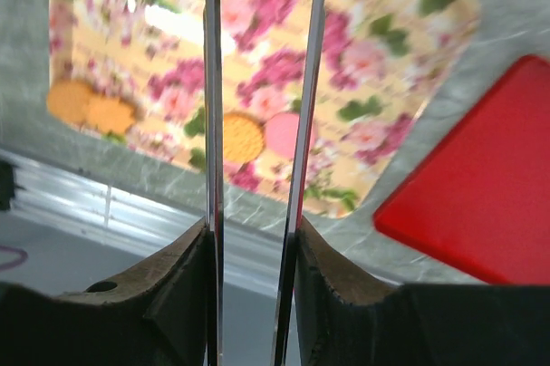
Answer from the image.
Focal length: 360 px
Would telling the robot to swing its gripper rightward in the camera frame send it away from it or toward it, with respect to the golden embossed cookie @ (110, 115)?
away from it

To blur out the golden embossed cookie for privacy, which half of the image should I blur, right or left?
left

If the tray @ (126, 23) were pushed sideways toward the image's middle, would it go right or left?
right

Of the two sideways gaps around the tray @ (126, 23), is the gap to the left border the smaller one?
yes

